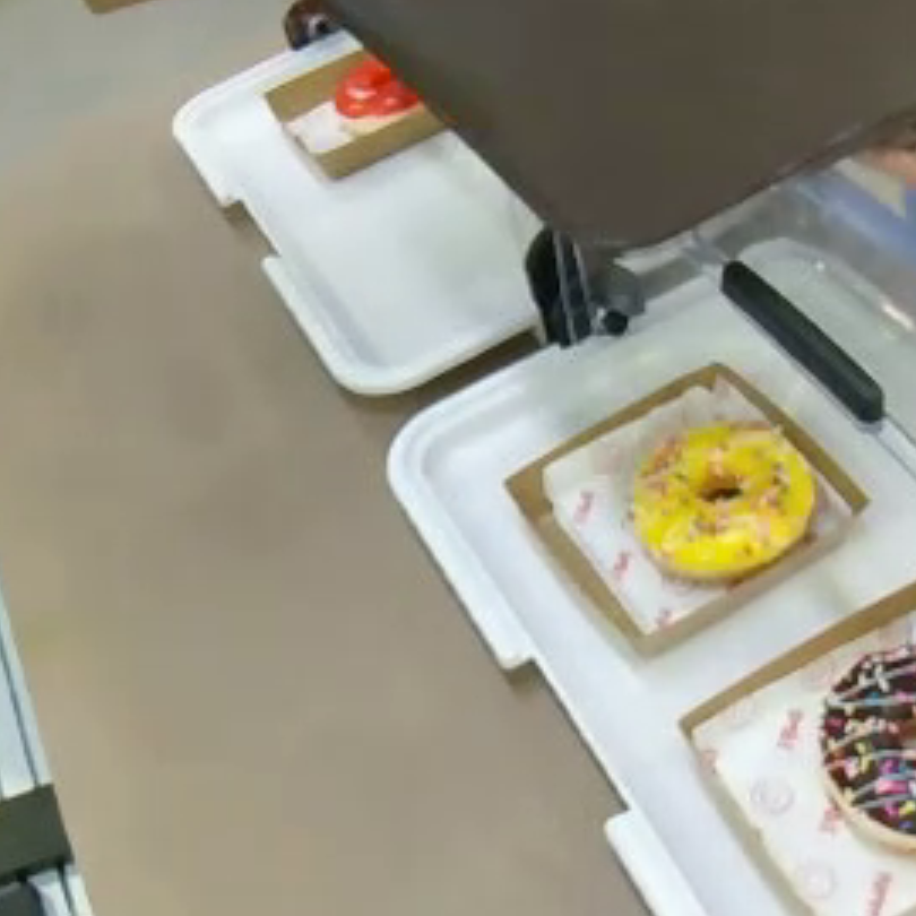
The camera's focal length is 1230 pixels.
- Which half, bottom or top, does the yellow donut occupy after the frame is given a three-quarter turn clockwise?
= top
- Which direction of camera yaw, right or left, would bring the yellow donut closer to the middle of the image?
= right
